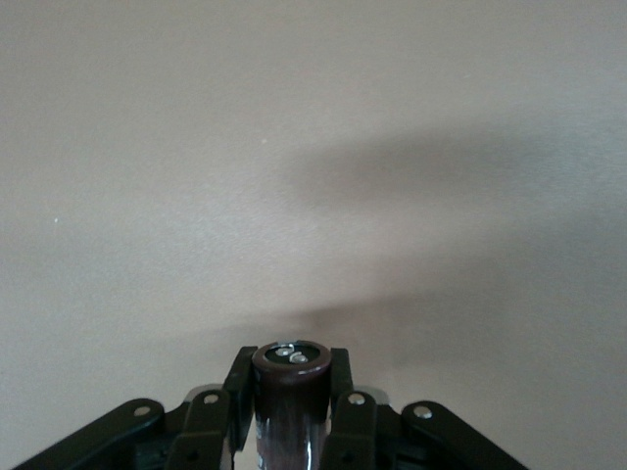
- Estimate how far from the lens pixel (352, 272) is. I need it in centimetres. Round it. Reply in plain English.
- Roughly 19 centimetres from the viewpoint.
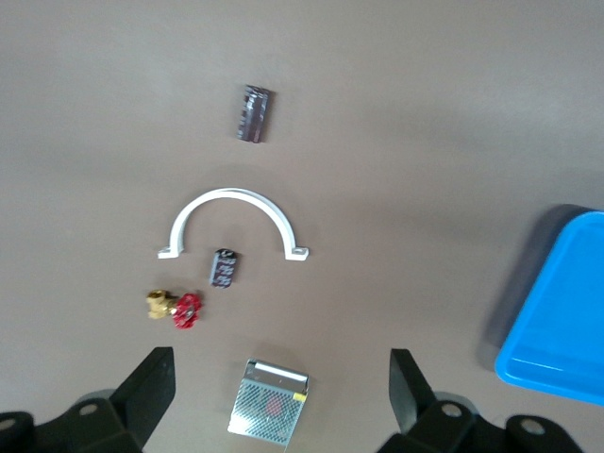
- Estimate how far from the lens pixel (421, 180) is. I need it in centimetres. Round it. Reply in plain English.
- Roughly 45 centimetres from the viewpoint.
